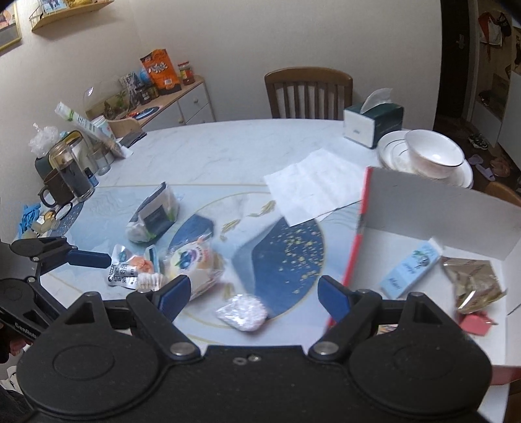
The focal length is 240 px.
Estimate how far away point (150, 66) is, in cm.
98.4
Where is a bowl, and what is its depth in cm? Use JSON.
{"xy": [433, 153], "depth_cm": 34.0}
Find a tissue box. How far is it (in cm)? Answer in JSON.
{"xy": [374, 122], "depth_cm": 43.0}
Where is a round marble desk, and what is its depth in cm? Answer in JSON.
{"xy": [228, 153], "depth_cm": 55.7}
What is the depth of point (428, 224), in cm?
28.0
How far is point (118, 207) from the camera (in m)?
0.497
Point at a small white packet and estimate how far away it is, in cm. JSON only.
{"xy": [243, 312], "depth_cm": 25.7}
